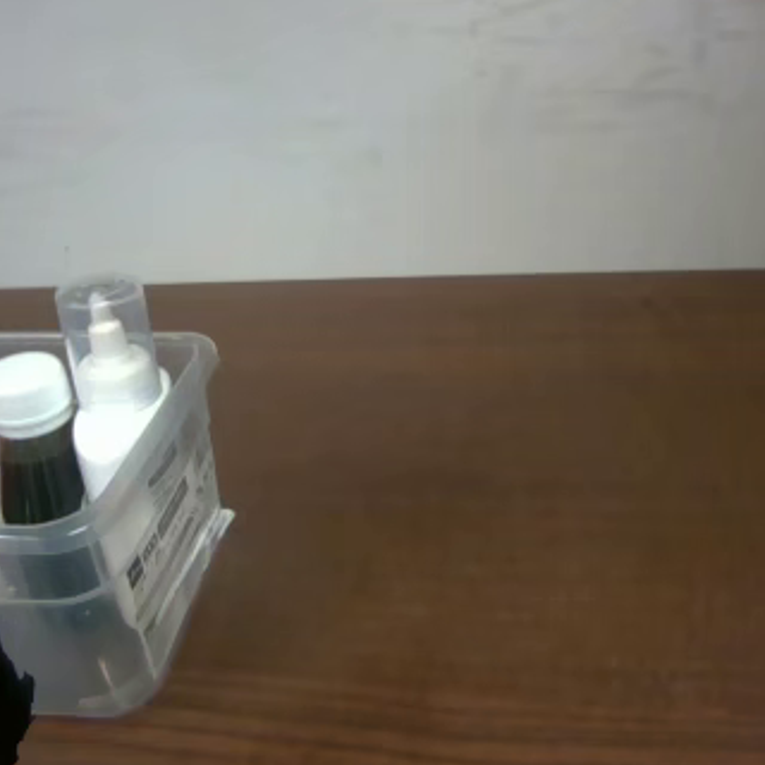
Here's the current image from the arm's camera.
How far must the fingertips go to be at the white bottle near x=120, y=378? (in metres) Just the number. 0.204
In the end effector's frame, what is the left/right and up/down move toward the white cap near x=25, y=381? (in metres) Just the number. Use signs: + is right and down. [-0.125, 0.047]
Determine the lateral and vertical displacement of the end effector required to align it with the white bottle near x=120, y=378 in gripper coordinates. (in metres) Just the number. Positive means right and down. [-0.091, 0.047]
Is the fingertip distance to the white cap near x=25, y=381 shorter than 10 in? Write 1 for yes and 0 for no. 1
